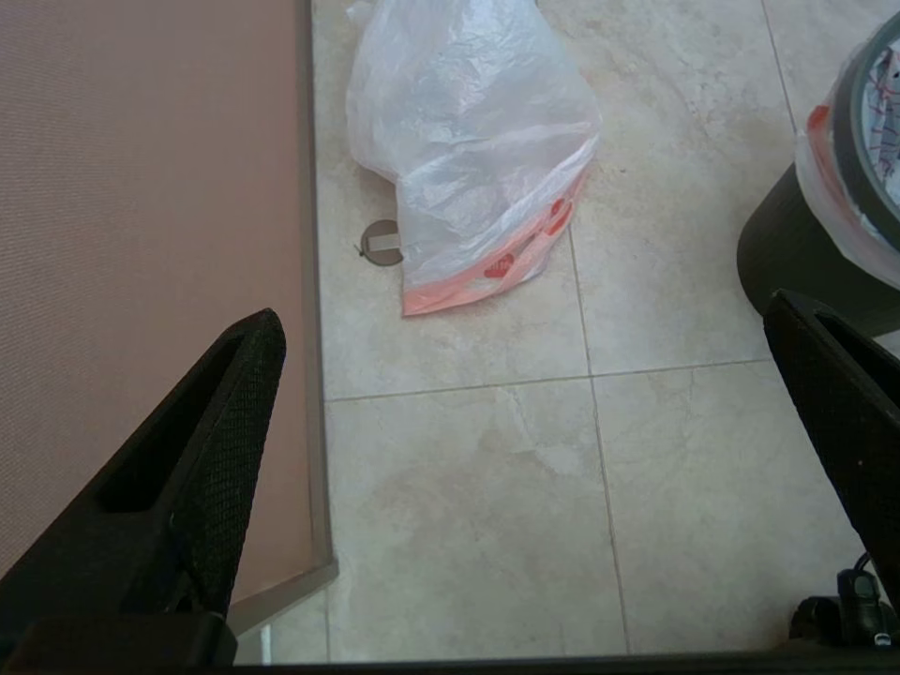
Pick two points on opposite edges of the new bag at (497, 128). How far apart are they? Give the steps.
Real size ≈ 26.4 cm
Opposite edges: (369, 169), (594, 98)
Size in pixels = √((594 − 369)² + (169 − 98)²) = 236 px
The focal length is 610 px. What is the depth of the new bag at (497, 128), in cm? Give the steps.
Depth = focal length × real size ÷ size in pixels = 610 × 26.4 ÷ 236 = 68.2 cm
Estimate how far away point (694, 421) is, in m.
0.677
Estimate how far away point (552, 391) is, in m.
0.681
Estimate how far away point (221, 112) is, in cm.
50.4
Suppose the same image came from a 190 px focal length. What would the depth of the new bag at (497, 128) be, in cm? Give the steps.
Depth = focal length × real size ÷ size in pixels = 190 × 26.4 ÷ 236 = 21.3 cm
